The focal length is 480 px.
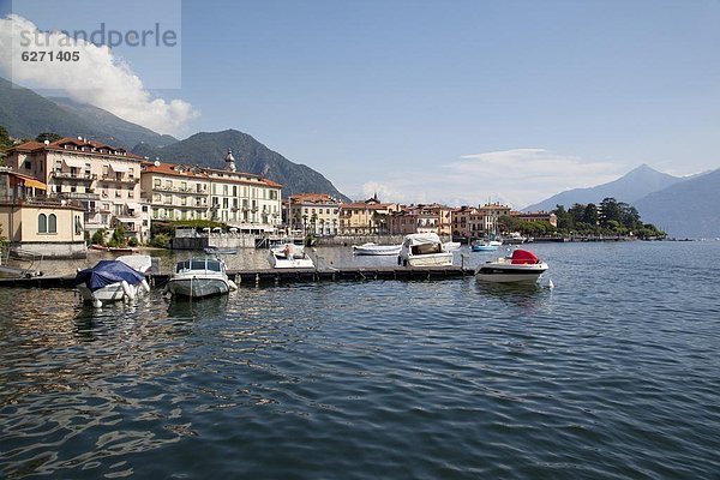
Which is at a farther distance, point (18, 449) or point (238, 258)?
point (238, 258)

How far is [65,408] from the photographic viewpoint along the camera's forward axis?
416 inches

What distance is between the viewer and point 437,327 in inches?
796

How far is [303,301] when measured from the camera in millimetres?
27812

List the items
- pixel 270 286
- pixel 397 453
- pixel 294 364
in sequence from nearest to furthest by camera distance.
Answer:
pixel 397 453
pixel 294 364
pixel 270 286

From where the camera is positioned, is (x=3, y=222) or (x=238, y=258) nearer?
(x=3, y=222)

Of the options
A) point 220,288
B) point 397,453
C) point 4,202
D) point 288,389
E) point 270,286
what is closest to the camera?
point 397,453

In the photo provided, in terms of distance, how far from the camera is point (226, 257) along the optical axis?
69.7m

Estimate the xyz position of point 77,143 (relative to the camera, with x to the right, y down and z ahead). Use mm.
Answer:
(-46801, -15998, 79812)

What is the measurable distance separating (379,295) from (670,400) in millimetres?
19964

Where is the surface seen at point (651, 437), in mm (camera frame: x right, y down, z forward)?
(5628, 3818, 9320)

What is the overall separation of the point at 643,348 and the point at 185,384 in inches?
586

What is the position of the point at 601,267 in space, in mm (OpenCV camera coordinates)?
(28739, 3209, 57281)

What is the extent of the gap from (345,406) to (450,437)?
2628 mm

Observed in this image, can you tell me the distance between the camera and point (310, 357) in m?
15.0

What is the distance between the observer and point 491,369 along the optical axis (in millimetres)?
13805

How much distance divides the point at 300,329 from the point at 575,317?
43.3 feet

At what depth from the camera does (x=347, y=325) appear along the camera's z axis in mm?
20484

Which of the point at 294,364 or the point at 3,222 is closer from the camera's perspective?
the point at 294,364

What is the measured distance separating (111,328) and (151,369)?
7.30m

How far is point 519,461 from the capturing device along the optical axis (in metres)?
8.17

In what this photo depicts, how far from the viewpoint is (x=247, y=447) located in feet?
28.6

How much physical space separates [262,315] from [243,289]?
10996 mm
